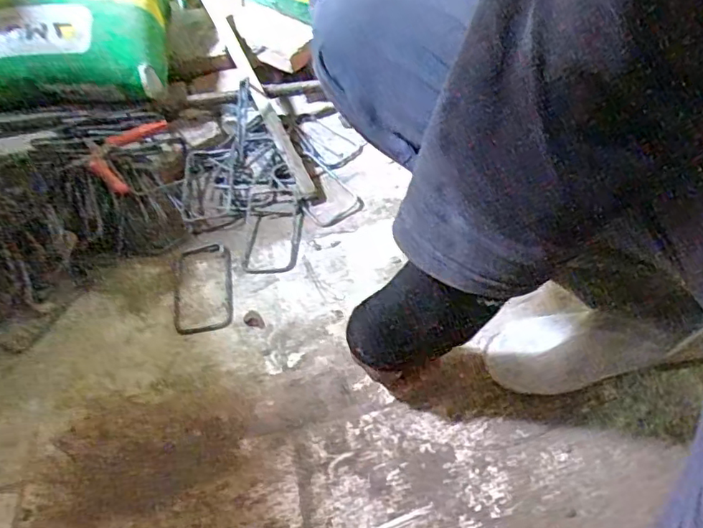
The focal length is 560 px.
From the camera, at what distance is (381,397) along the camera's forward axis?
651 mm

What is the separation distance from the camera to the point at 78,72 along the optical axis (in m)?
0.83

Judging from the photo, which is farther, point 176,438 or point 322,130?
point 322,130

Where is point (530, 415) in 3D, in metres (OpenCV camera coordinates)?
(0.198, 0.167, 0.624)

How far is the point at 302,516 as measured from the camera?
22.57 inches

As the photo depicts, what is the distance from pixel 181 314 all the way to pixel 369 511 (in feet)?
1.15

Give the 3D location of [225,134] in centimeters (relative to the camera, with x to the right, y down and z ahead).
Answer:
(-21.0, -21.6, 94.1)

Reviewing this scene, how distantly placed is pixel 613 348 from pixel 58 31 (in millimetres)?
873

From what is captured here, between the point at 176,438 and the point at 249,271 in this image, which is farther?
the point at 249,271

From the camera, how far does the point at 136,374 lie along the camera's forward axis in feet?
2.28

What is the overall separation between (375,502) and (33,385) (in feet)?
1.43

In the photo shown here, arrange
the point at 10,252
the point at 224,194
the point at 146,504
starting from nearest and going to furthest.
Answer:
1. the point at 146,504
2. the point at 10,252
3. the point at 224,194

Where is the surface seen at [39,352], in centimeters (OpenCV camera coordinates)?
(-39.7, 11.3, 71.8)

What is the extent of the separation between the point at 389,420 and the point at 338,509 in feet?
0.36

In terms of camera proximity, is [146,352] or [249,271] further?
[249,271]

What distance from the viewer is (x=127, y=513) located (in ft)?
1.93

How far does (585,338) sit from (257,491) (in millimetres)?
380

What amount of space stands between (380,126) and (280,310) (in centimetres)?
38.6

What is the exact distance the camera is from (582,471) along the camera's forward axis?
22.94 inches

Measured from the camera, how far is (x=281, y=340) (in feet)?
2.34

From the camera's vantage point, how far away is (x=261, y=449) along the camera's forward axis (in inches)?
24.41

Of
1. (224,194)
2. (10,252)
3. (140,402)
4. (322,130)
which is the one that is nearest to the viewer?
(140,402)

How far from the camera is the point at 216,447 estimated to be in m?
0.62
